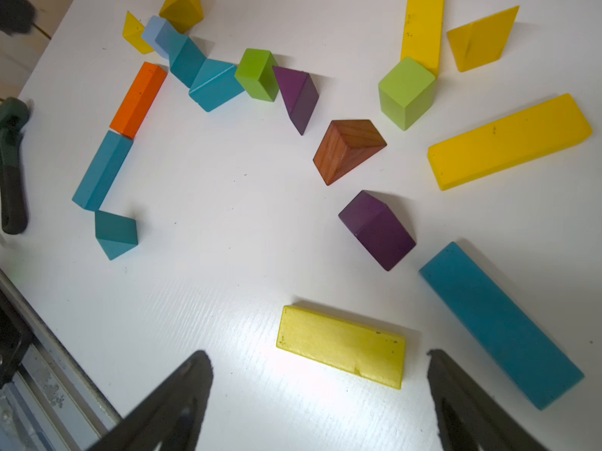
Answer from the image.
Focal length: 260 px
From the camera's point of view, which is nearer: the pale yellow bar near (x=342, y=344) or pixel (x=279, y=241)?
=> the pale yellow bar near (x=342, y=344)
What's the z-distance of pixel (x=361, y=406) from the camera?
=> approximately 6.9 inches
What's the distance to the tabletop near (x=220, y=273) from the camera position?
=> approximately 9.4 inches
